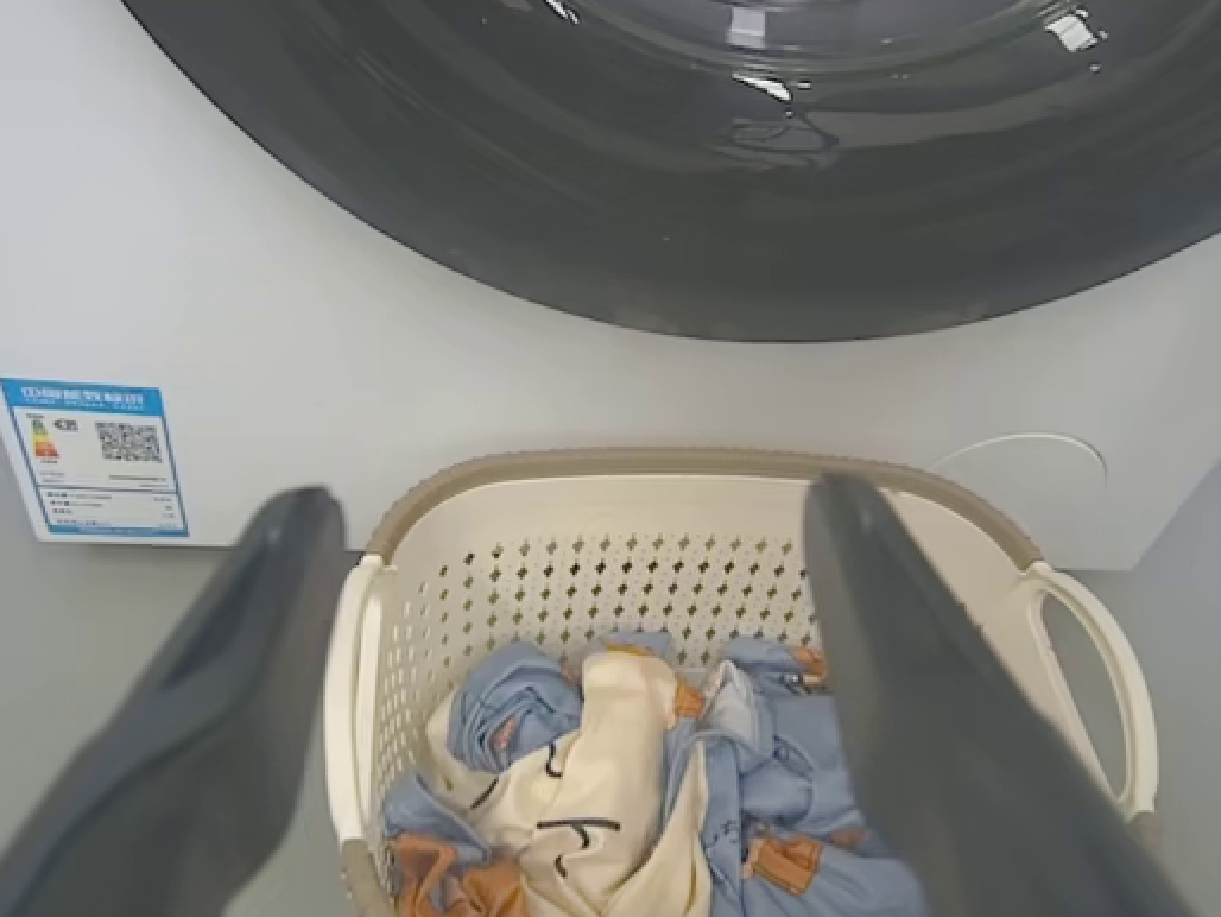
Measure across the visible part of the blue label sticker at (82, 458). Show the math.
True size ≈ 6.7 cm
Edges: (22, 458), (174, 458)
Apparent size = 174 - 22 = 152 px
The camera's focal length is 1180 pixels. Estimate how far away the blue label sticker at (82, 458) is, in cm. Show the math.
Depth = focal length · true size / apparent size = 1180 · 6.7 / 152 = 52.0 cm
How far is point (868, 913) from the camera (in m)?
0.44
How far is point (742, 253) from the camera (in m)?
0.41
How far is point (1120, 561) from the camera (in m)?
0.64
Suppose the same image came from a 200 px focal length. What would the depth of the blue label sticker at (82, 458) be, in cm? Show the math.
Depth = focal length · true size / apparent size = 200 · 6.7 / 152 = 8.8 cm
